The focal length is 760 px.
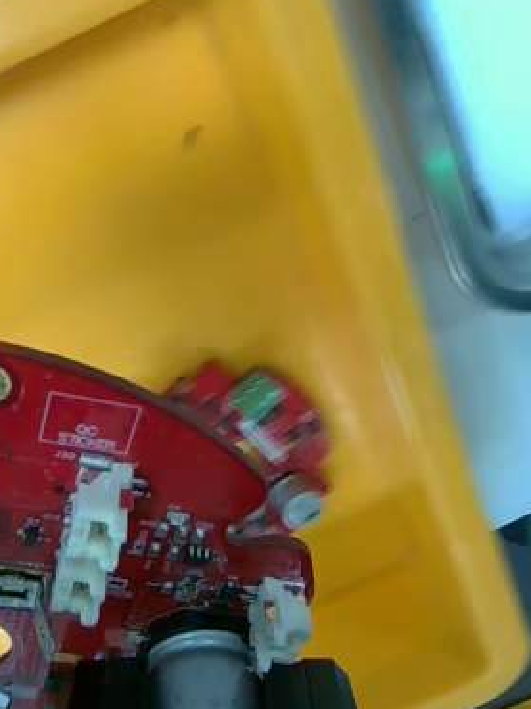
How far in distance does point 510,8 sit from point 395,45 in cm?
5.0

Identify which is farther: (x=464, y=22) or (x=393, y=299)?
(x=464, y=22)

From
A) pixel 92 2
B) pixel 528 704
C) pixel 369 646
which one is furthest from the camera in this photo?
pixel 528 704

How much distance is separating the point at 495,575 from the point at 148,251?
0.563ft

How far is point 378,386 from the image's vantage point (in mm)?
255

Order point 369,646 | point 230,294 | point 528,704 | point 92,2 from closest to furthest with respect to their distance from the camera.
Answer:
point 92,2
point 230,294
point 369,646
point 528,704

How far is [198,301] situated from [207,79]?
78 millimetres

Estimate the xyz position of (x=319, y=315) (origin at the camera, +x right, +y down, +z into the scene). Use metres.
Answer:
(0.020, -0.015, 0.288)

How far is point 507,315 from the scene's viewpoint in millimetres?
316

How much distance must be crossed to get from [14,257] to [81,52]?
0.232 ft

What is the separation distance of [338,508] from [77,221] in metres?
0.170

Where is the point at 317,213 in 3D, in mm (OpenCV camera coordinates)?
(15, -41, 222)

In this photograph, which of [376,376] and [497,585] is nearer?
[376,376]

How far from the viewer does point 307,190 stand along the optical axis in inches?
8.66

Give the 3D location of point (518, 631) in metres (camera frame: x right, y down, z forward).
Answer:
(0.097, 0.106, 0.300)

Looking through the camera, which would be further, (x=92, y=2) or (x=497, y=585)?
(x=497, y=585)

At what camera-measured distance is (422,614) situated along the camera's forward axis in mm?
339

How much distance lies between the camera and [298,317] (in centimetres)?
28.7

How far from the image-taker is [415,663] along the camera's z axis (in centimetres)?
32.4

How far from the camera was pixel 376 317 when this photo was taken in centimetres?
22.2

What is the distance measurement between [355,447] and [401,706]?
0.344 feet

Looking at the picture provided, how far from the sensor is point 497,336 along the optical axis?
0.319 m

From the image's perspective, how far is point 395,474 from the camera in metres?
0.311
